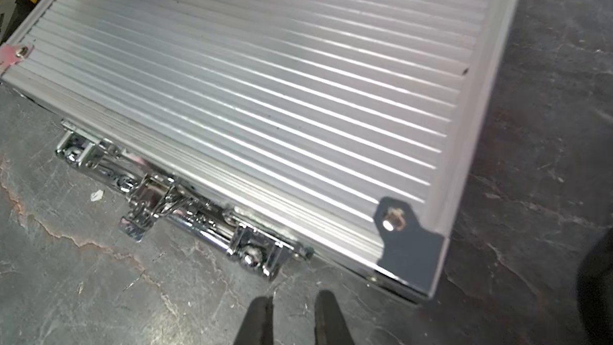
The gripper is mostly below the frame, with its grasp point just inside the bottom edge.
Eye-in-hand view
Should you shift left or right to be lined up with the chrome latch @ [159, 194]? Left
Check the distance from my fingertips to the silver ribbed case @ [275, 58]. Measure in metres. 0.083 m
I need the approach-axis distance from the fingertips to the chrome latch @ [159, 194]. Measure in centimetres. 7.0 cm
